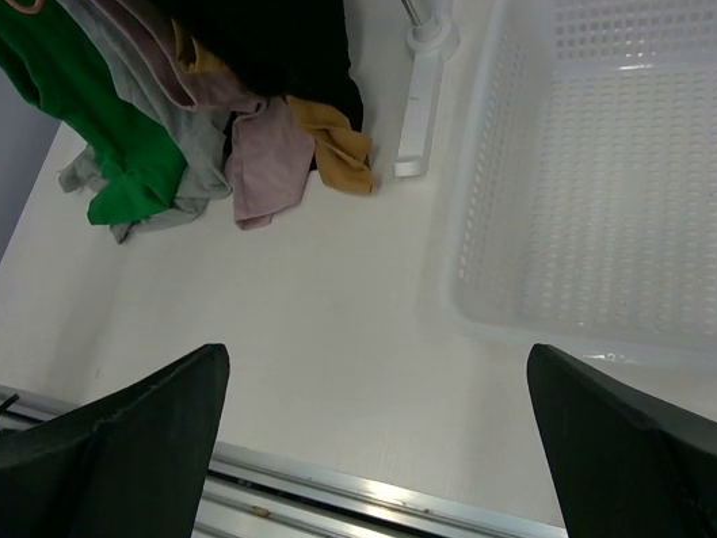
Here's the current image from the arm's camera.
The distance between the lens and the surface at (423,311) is 51.5 centimetres.
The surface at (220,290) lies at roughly 62.7 centimetres from the camera.
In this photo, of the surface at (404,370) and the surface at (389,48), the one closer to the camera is the surface at (404,370).
